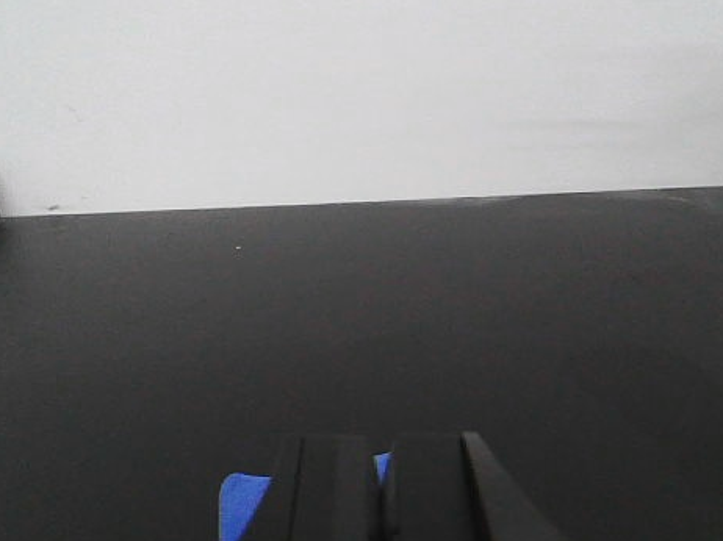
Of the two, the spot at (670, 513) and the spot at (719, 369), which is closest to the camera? The spot at (670, 513).
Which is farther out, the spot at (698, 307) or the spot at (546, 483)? The spot at (698, 307).
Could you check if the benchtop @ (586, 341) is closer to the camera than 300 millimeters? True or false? False.
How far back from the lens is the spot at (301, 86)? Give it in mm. 797 millimeters.
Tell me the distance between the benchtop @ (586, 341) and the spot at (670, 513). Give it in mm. 171 millimeters.
